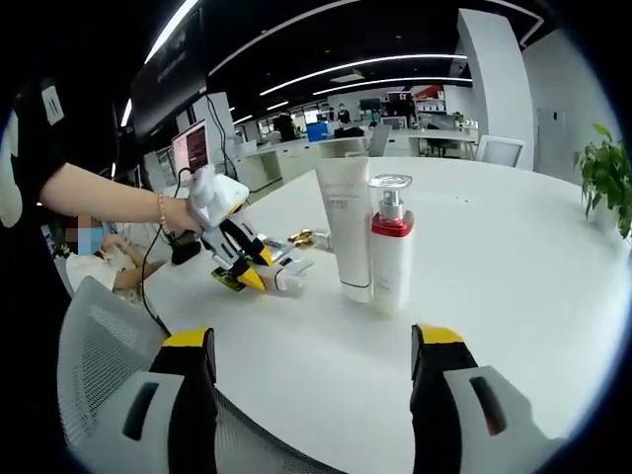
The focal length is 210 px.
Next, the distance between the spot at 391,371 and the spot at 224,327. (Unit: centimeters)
About 24.1cm

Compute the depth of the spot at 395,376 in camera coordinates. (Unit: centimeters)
About 17.0cm

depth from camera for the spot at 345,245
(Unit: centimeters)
About 23.4cm

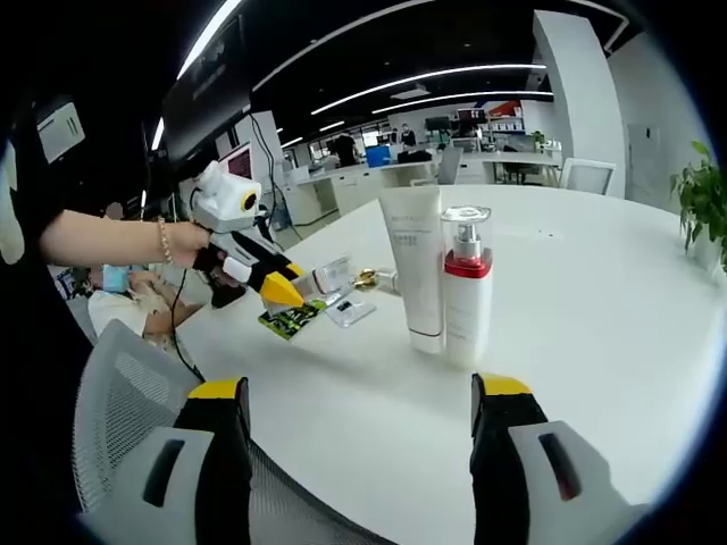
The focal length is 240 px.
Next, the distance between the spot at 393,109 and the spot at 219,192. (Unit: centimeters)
About 613.7cm

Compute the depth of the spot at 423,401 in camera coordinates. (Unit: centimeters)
About 21.4cm

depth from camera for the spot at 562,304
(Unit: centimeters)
About 25.4cm

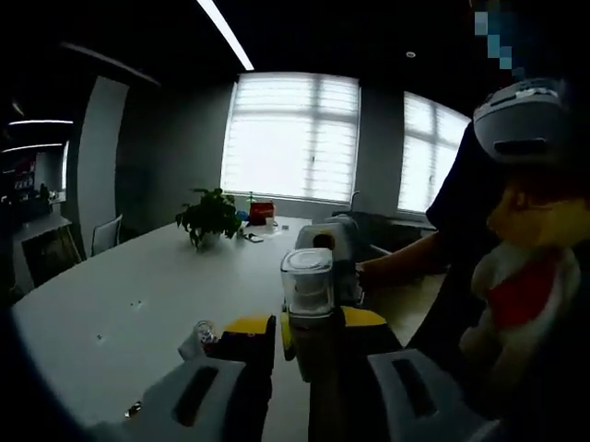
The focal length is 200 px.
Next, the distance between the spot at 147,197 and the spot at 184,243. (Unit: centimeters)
About 240.7cm

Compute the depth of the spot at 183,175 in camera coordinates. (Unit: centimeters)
About 246.5cm

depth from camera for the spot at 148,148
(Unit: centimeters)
About 235.2cm

